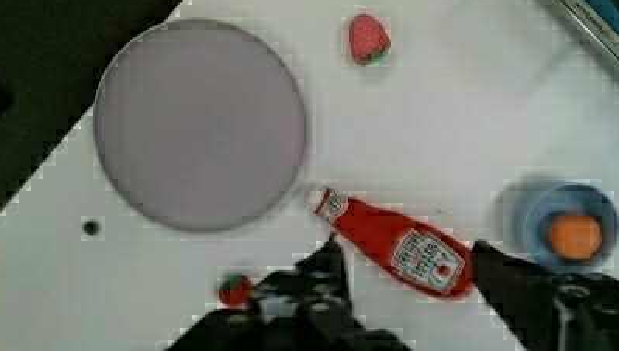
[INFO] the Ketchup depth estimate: 55.1 cm.
